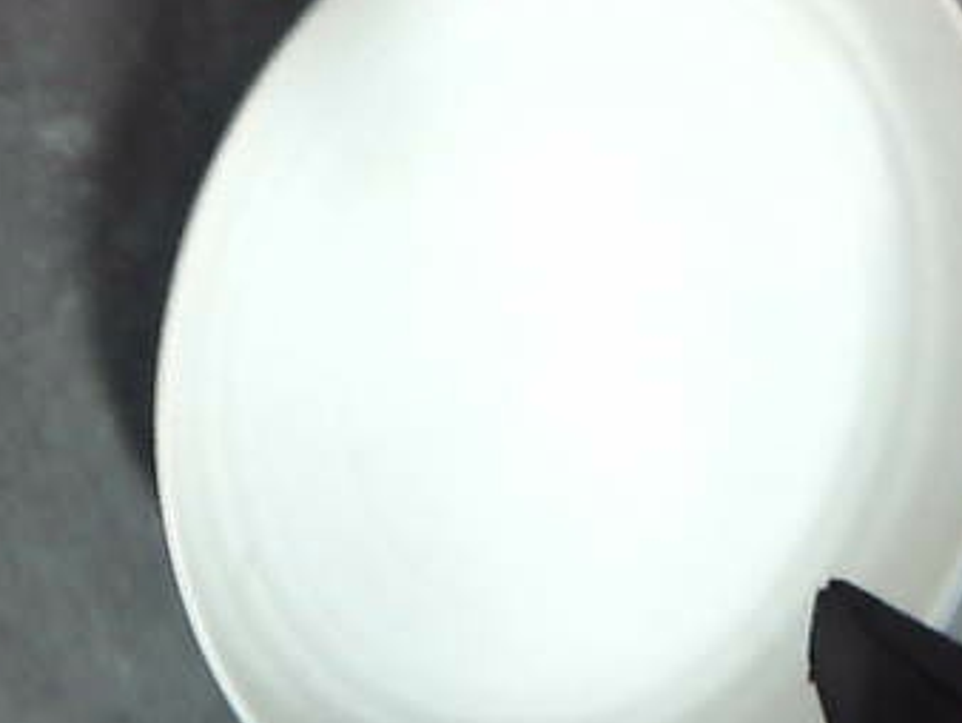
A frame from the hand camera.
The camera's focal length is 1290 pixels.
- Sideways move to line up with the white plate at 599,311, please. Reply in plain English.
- Seen from the wrist camera, the white plate at 599,311 is offset from the fingertips by 5.3 cm to the right.
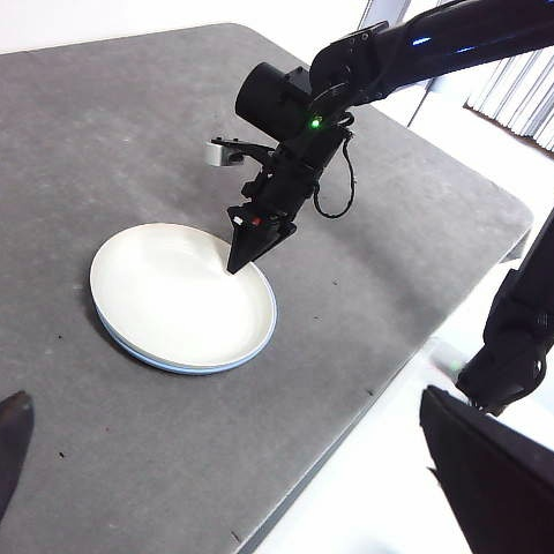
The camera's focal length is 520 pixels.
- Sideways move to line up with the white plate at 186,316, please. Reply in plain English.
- Seen from the wrist camera, the white plate at 186,316 is offset from the fingertips by 4.7 cm to the left.
